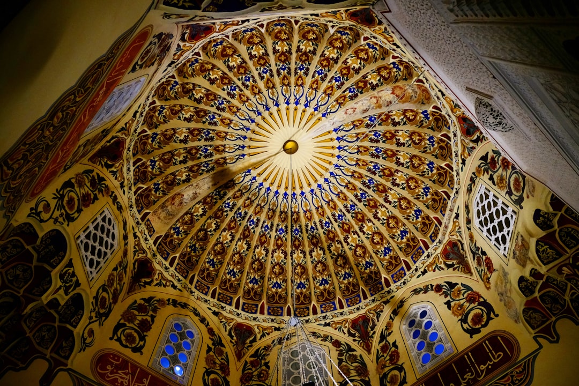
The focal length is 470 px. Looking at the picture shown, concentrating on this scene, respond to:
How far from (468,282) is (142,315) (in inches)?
256

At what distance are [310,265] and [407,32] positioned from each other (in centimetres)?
704

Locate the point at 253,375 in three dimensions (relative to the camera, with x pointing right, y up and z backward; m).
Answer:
(-0.78, -3.99, -10.23)

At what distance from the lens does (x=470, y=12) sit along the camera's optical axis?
4016 millimetres

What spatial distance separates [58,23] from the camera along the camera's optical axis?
12.6 feet

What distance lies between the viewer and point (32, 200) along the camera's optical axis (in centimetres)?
688

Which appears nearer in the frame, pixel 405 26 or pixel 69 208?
pixel 405 26

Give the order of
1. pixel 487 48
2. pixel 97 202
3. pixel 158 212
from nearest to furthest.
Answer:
pixel 487 48 → pixel 97 202 → pixel 158 212

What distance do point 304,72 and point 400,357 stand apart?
6.29 m

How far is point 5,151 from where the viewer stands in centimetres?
452

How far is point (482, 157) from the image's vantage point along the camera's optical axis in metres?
8.40

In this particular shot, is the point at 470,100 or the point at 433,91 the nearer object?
the point at 470,100

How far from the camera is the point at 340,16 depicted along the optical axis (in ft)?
22.3

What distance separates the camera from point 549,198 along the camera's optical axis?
23.9 feet

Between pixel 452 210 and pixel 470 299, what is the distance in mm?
1779

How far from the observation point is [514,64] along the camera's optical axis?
411 centimetres

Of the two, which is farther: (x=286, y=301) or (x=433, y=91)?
(x=286, y=301)

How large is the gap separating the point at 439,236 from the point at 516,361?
2.79 meters

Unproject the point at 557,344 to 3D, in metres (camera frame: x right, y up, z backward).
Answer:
(4.38, -2.48, -7.62)

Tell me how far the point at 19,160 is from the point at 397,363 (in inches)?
316

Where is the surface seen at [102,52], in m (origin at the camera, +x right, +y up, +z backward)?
(-1.87, 1.40, -4.66)

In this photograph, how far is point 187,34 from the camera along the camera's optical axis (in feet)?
21.8

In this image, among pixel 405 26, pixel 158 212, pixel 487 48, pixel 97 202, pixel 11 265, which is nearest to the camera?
pixel 487 48
